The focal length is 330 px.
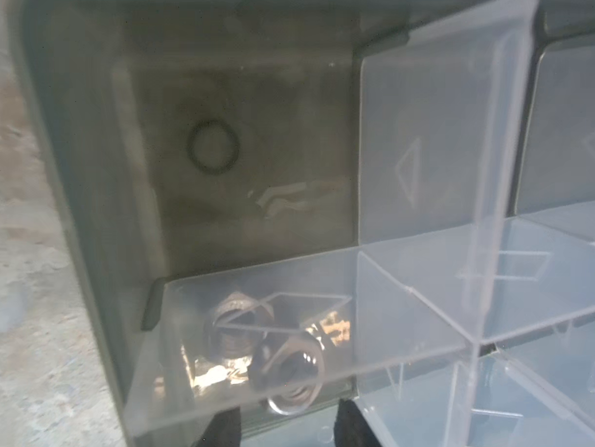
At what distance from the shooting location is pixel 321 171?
0.375 feet

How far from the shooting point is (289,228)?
116 millimetres

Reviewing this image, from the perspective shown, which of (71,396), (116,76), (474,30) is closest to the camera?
(474,30)

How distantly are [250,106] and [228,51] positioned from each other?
15mm

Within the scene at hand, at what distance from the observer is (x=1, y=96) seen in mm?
84

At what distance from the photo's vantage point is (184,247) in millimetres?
107

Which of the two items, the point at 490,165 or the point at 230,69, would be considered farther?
the point at 230,69

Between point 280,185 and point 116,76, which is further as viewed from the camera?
point 280,185

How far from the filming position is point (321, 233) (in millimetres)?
121

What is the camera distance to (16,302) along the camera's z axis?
0.321ft

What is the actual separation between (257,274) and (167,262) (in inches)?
1.17

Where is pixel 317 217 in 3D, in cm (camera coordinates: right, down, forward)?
(0.7, -0.2, 11.9)

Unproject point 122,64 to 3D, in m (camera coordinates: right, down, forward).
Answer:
(-0.048, -0.040, 0.089)

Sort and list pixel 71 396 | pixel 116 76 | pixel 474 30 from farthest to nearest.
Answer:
pixel 71 396 → pixel 116 76 → pixel 474 30

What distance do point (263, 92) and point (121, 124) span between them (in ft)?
0.137

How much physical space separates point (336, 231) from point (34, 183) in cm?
9.5

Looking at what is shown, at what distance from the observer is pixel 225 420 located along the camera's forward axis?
3.17 inches

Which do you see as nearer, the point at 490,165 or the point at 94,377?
the point at 490,165

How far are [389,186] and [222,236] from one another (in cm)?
5.6

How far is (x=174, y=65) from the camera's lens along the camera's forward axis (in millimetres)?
92

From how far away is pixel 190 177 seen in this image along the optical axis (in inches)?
4.01

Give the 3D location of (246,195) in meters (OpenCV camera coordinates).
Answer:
(-0.017, -0.008, 0.109)
